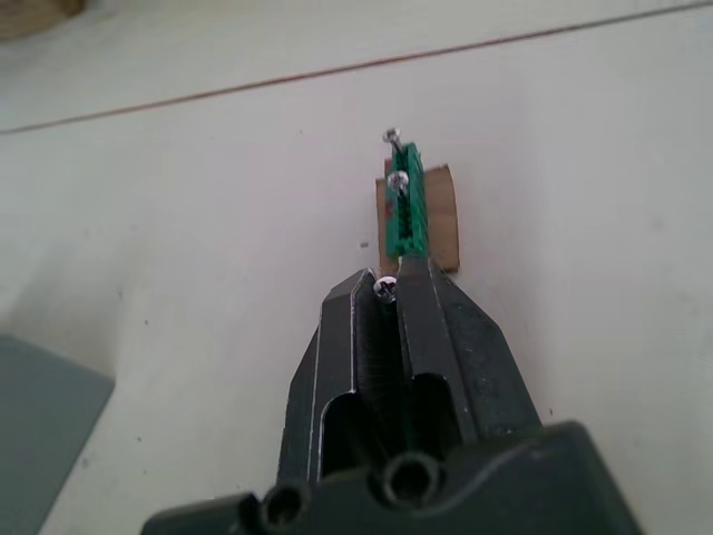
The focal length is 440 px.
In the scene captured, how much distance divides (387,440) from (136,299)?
0.364 ft

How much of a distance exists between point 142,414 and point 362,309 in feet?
0.269

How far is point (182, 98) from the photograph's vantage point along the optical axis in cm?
21.2

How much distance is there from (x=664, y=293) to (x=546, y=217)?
1.42 inches

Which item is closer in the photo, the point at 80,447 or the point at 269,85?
the point at 80,447

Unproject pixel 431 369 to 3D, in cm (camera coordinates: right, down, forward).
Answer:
(1.1, 1.5, 6.2)

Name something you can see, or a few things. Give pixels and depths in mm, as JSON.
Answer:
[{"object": "screw", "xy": [386, 290], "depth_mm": 93}]

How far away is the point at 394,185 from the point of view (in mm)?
118

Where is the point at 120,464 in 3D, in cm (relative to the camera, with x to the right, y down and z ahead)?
(-6.3, 5.3, 11.5)

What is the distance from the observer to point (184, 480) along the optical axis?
0.110 meters

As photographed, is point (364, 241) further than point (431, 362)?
Yes

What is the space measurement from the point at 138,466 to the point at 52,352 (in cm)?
5.3

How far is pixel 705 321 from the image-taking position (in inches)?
4.10

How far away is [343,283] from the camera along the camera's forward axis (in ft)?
0.307

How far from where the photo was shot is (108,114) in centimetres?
21.8

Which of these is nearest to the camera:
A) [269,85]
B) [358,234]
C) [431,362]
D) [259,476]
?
[431,362]

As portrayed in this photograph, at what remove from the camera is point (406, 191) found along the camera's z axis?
117 mm

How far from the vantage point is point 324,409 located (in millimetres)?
64
